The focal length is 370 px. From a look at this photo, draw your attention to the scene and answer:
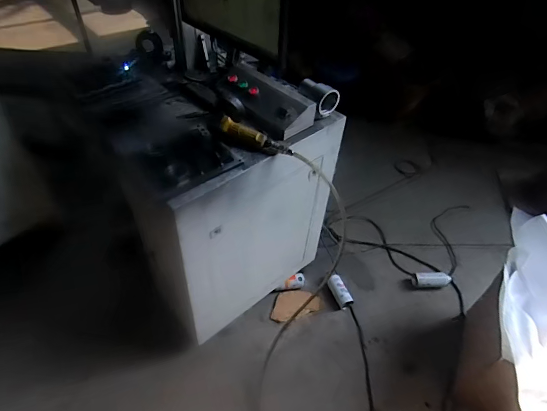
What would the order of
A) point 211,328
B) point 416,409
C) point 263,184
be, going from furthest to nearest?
point 416,409 > point 211,328 > point 263,184

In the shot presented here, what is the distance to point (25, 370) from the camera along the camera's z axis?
1.63 meters

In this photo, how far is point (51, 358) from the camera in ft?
5.64

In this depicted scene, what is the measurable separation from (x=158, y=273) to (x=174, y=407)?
42.5cm

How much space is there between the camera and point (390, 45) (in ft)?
6.84

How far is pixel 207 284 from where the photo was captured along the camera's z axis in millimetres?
1062

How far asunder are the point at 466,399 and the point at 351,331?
41.4 centimetres

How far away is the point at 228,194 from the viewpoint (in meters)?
0.95

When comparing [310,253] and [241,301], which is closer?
[241,301]

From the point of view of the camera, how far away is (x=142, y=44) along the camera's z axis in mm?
1287

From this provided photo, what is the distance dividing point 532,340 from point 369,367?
53.1 centimetres

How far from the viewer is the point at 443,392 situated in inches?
51.08

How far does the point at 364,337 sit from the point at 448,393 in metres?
0.31

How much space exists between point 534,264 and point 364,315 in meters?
0.59

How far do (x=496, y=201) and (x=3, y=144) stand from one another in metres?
2.39

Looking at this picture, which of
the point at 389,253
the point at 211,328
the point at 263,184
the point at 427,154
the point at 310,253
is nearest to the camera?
the point at 263,184

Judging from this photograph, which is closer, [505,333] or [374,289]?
[505,333]

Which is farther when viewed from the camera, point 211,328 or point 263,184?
point 211,328

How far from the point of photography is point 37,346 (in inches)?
66.49

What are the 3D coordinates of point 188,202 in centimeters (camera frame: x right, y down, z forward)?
(-19.2, -0.6, 81.9)

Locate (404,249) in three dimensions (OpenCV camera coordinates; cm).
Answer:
(59.9, 20.4, 175.9)

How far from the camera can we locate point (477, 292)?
1.59 meters

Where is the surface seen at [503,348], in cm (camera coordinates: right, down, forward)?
(63.2, 39.6, 107.7)
